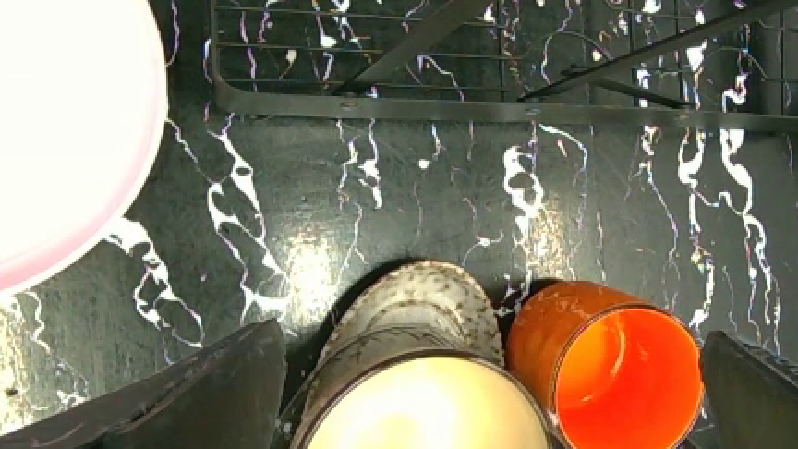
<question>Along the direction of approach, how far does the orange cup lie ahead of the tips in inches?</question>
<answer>Around 5.9 in</answer>
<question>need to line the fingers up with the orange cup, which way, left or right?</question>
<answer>Right</answer>
